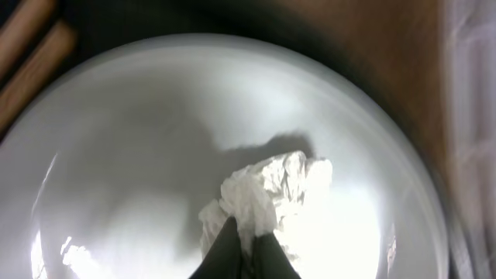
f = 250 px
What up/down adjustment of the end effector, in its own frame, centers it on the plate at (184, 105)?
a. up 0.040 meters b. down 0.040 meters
a. up 0.040 meters
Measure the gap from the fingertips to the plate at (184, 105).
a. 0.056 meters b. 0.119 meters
a. 0.056 meters
